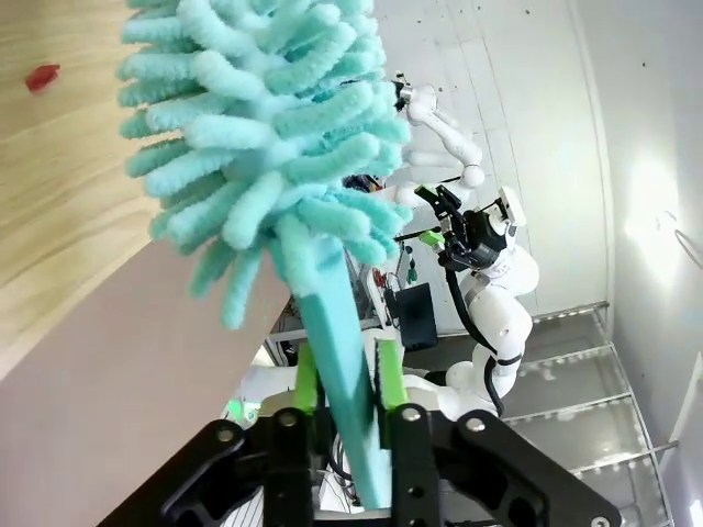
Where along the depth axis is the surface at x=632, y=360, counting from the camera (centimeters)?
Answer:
About 294.5 centimeters.
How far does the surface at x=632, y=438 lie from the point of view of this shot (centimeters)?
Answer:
233.2 centimeters from the camera.
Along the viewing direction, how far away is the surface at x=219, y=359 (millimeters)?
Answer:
721 millimeters or so.
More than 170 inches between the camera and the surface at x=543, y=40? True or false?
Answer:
False.
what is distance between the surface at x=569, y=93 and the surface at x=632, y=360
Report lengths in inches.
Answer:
Best guess: 94.5 inches.
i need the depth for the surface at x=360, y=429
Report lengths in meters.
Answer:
Roughly 0.124 meters.
